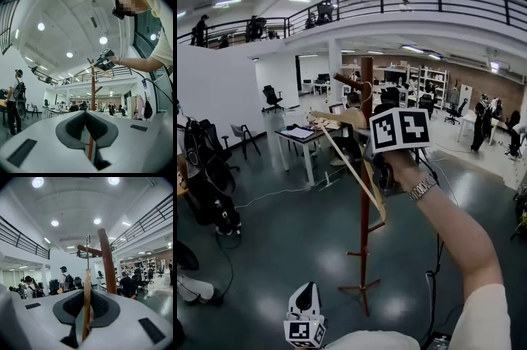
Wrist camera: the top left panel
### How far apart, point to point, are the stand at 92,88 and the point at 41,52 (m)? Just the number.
7.24

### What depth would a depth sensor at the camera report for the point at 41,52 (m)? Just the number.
3.93

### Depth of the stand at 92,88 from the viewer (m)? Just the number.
0.48

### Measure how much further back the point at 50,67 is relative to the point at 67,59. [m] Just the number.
0.93

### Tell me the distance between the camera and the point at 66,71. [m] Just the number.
7.17

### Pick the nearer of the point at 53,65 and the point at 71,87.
point at 71,87

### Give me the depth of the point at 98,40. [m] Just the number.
3.54

